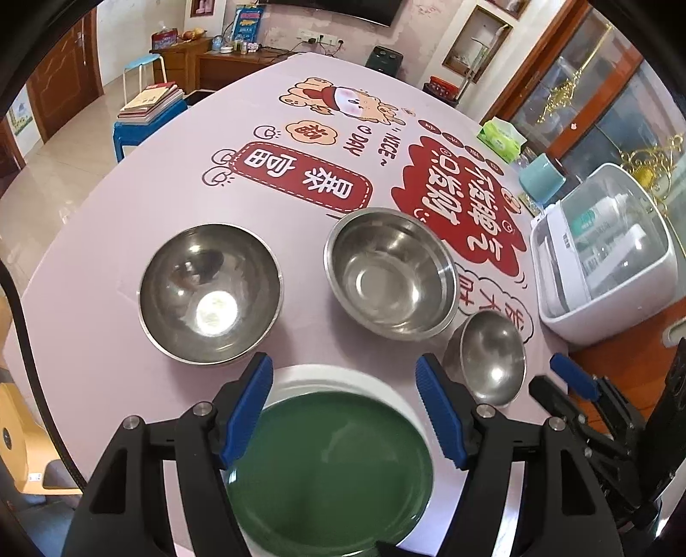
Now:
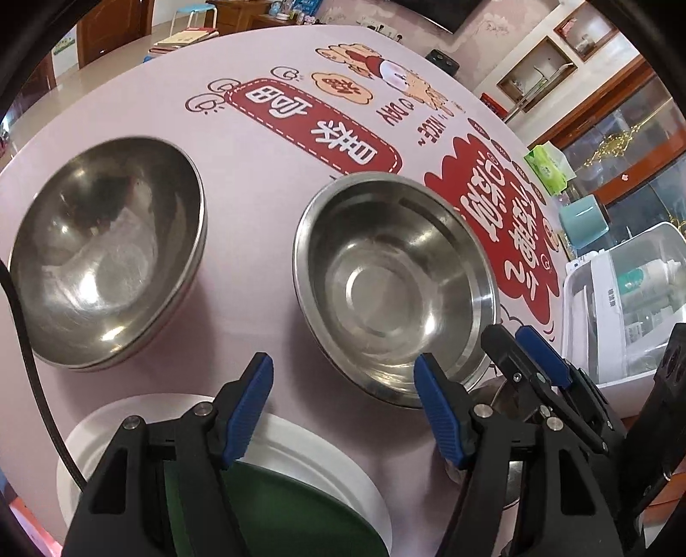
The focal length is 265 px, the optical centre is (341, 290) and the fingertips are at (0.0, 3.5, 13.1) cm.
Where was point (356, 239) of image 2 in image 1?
[355, 253]
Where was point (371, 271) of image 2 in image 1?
[370, 271]
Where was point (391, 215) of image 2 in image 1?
[374, 233]
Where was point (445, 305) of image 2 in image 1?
[422, 280]
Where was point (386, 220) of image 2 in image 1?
[371, 236]
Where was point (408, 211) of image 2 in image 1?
[385, 227]
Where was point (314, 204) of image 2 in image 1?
[328, 243]
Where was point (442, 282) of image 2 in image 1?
[416, 266]
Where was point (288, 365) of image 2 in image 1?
[334, 338]
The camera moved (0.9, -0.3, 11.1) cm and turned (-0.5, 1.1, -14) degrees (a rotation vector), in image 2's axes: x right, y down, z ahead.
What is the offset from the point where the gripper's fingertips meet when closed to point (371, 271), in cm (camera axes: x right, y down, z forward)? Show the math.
Same point in image 1: (370, 271)
Lens distortion: small
Corrected for the turn = (370, 271) rotated by (0.5, -1.1, 14) degrees = (369, 276)
Shift in y = 276 − 271 = 5 px, too small to triangulate
Estimated depth ≈ 18.7 cm
Right of the camera = (x − centre x) × depth / focal length = (371 − 341) × 18.7 / 265 = 2.1 cm
Down from the camera = (y − centre y) × depth / focal length = (271 − 290) × 18.7 / 265 = -1.3 cm
From the fingertips = (right, down, depth) − fingertips = (2.1, -1.3, 18.7) − (0.0, 3.5, 13.1) = (2.1, -4.8, 5.6) cm
Would closing now pinch that exact spot? no
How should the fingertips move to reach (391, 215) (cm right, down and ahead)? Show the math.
Same point in image 1: (374, 233)
Lens distortion: small
Corrected for the turn = (374, 233) rotated by (0.5, -1.1, 14) degrees = (382, 240)
Shift in y = 240 − 215 = 25 px
Pixels from centre = 240 − 290 = -50 px
Depth = (focal length × move down − pixels from centre × move ahead) / shift = (265 × (-0.3) − (-50) × 11.1) / 25 = (-79.5 − (-555)) / 25 = 475.5 / 25 = 19.0 cm
Right of the camera ≈ 3.8 cm
Down from the camera ≈ -5.6 cm
From the fingertips = (right, down, depth) − fingertips = (3.8, -5.6, 19.0) − (0.0, 3.5, 13.1) = (3.8, -9.1, 5.9) cm
Would closing now pinch that exact spot? no
